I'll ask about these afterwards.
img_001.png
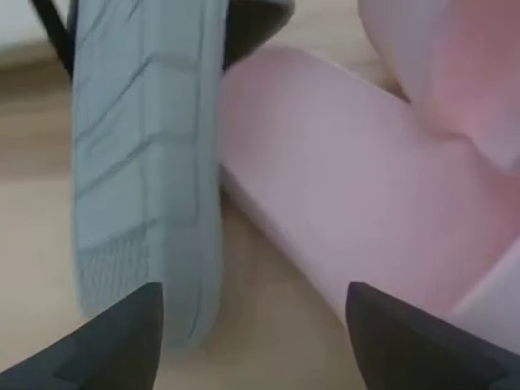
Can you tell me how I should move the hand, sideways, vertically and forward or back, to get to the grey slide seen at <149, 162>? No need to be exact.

3 centimeters to the left; 3 centimeters up; 3 centimeters forward.

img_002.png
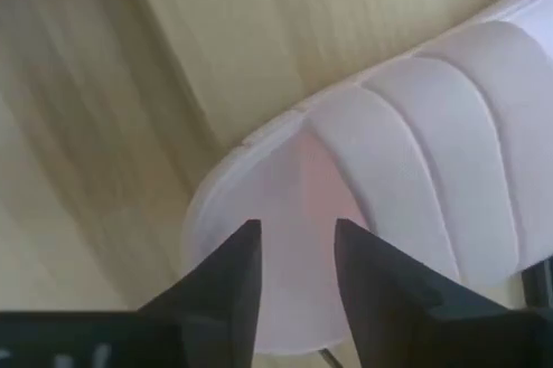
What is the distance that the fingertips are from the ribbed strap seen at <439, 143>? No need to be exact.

5 centimeters.

